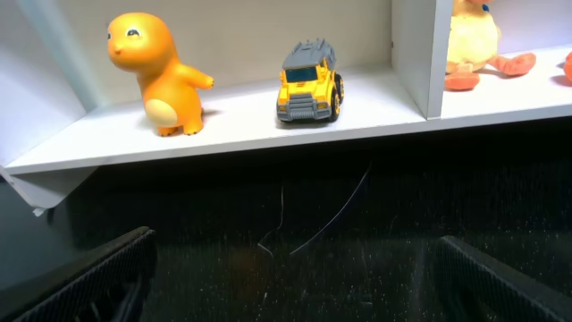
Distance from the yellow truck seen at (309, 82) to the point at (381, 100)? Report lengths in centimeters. ~9.6 centimeters
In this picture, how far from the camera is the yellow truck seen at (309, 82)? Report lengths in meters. ~0.287 meters
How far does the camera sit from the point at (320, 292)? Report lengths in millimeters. ~247 millimeters
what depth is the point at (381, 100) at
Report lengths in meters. ~0.329 meters
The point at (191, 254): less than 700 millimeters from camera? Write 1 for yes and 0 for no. 1
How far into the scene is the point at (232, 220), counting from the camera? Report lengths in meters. ~0.345 meters
